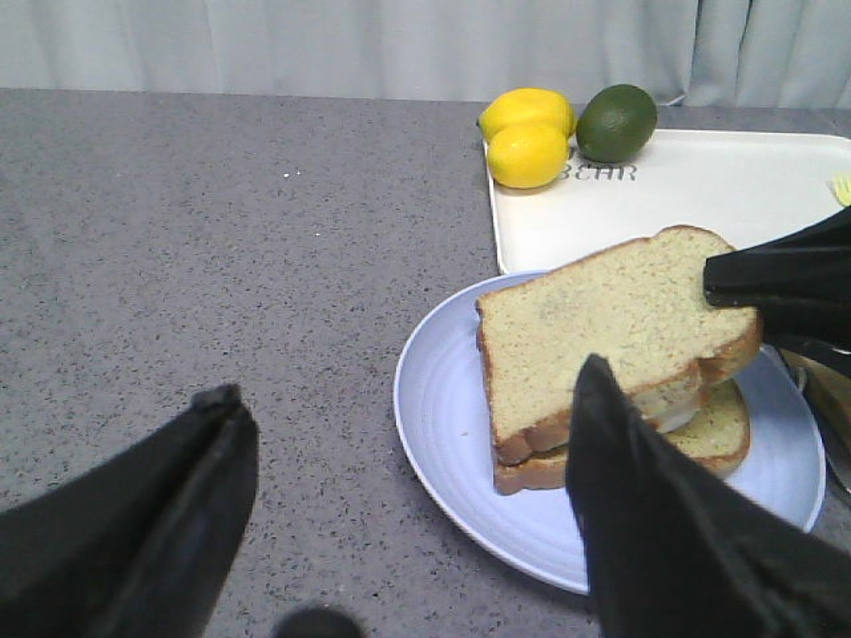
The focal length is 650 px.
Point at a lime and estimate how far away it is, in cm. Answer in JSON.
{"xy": [616, 122], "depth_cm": 58.8}
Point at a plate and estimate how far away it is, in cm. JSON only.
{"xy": [452, 400], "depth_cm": 38.2}
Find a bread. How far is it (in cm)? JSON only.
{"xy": [613, 319], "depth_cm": 34.0}
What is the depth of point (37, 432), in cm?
36.4
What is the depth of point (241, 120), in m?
0.687
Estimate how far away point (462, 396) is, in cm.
38.5
